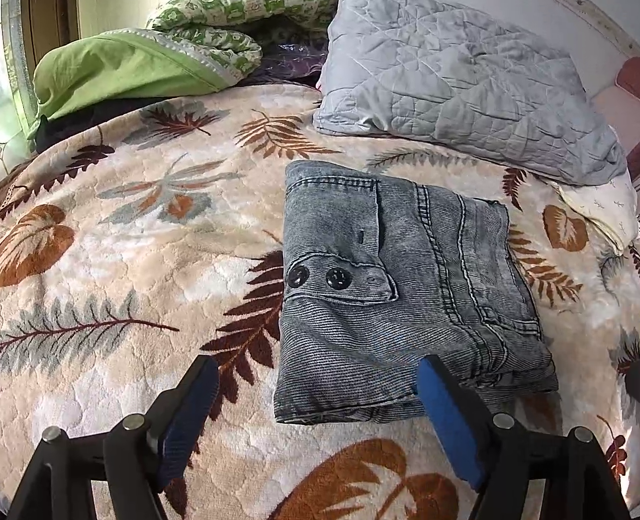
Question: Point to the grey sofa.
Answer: I don't see the grey sofa anywhere in the frame.

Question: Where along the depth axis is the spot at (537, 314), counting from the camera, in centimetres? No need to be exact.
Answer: 22cm

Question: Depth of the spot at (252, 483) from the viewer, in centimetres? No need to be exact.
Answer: 14cm

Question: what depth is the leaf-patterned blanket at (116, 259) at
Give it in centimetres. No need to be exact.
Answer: 23cm

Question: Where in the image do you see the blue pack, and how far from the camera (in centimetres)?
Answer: I'd need a view that shows the blue pack, and this one doesn't.

